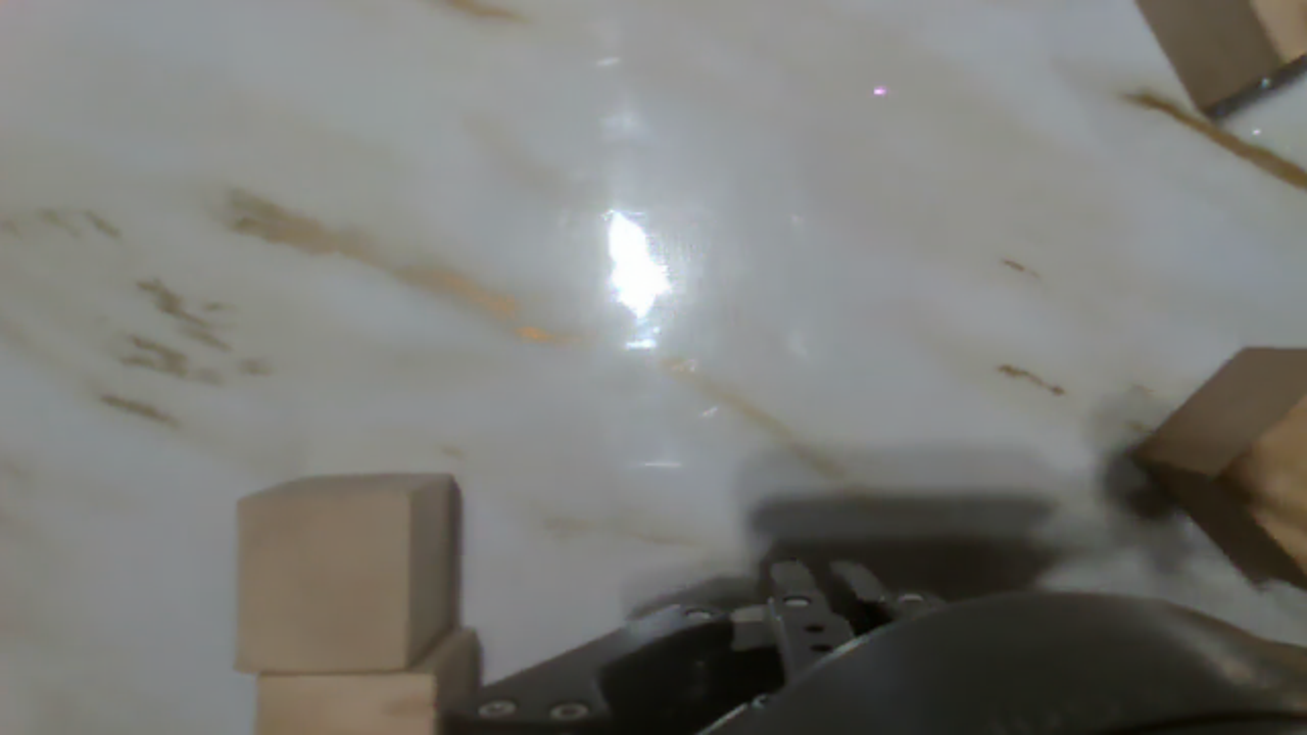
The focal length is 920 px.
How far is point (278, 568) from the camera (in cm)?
25.7
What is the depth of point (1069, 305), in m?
0.302
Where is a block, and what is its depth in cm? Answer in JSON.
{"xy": [348, 605], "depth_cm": 25.6}
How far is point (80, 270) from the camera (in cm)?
31.2
